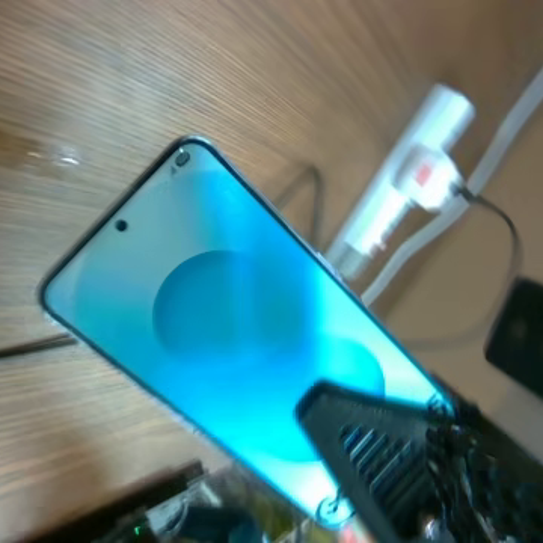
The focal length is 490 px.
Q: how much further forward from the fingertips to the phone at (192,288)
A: 62 mm
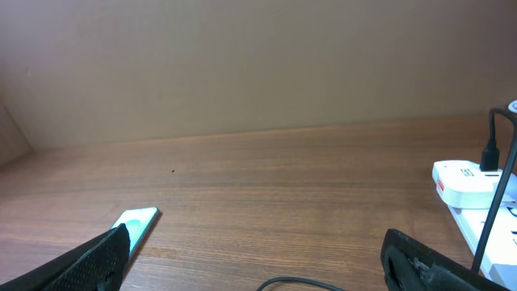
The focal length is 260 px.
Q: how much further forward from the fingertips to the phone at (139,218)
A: 258 mm
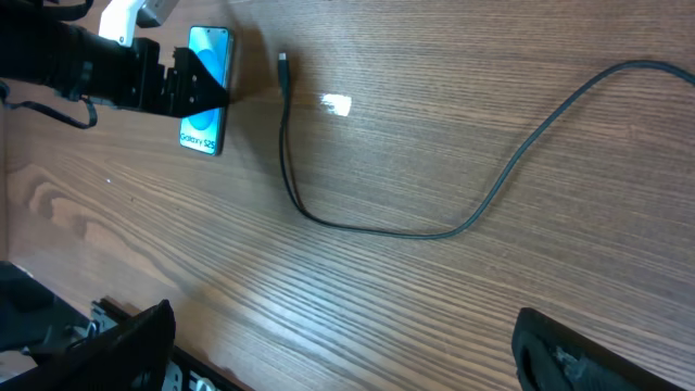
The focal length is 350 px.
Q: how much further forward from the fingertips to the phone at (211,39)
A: 364 mm
